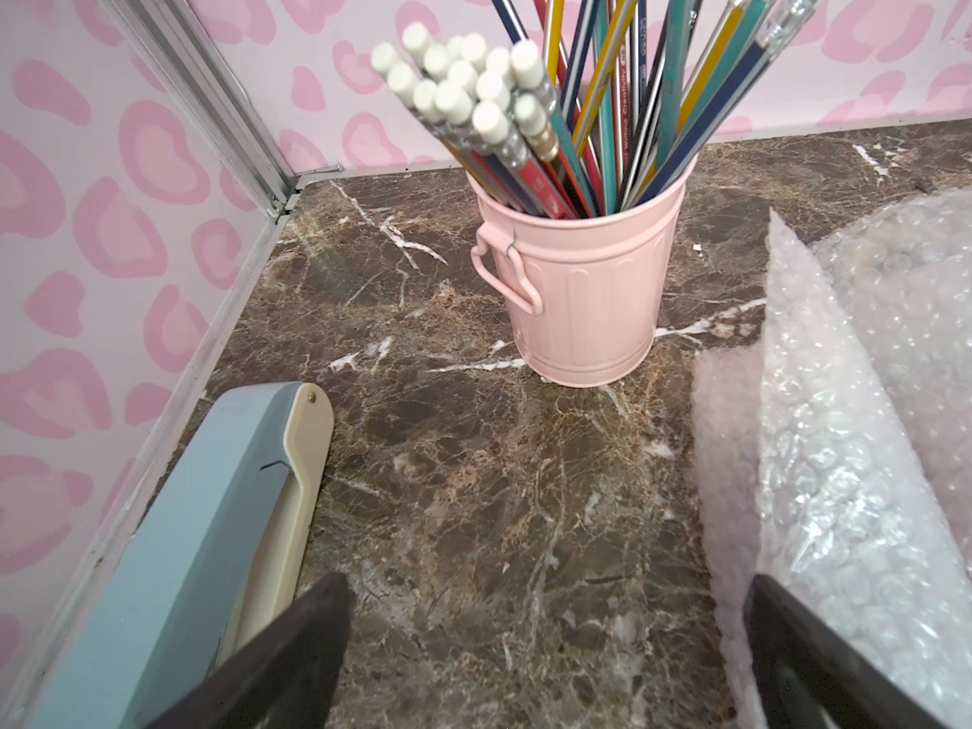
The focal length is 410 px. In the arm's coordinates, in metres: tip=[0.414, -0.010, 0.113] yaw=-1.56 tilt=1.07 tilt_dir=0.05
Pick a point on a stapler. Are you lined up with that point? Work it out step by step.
Stapler: pixel (215, 536)
Spot straight below the gripper: (566, 626)
Gap right in the picture ~ -0.138 m
Gap up in the picture ~ 0.027 m
Picture right, in the arm's axes = (cos(yaw), sin(yaw)) = (cos(-1.56), sin(-1.56)) = (0.011, -1.000)
Picture up, in the arm's axes = (-sin(yaw), cos(yaw)) = (1.000, 0.011)
Move = gap right * picture right + gap up * picture up = -0.138 * (0.011, -1.000) + 0.027 * (1.000, 0.011) = (0.025, 0.138) m
Target = tip + move = (0.414, -0.010) + (0.025, 0.138) = (0.439, 0.128) m
Length of the move = sqrt(0.025**2 + 0.138**2) = 0.140 m
Lined up (within 0.02 m)? 0.140 >= 0.02, so no
